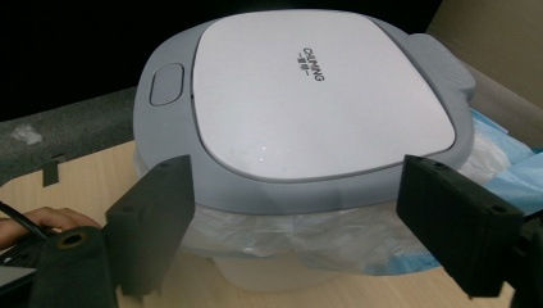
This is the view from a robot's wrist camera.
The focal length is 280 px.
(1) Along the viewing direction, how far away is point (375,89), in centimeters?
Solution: 17.0
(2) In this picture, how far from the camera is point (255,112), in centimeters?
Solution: 15.5
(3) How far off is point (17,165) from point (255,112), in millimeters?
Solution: 1532
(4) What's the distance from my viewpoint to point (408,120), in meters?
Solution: 0.157
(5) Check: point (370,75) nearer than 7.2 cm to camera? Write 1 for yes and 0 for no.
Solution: 0
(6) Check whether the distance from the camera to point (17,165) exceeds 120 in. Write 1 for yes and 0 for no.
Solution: 0
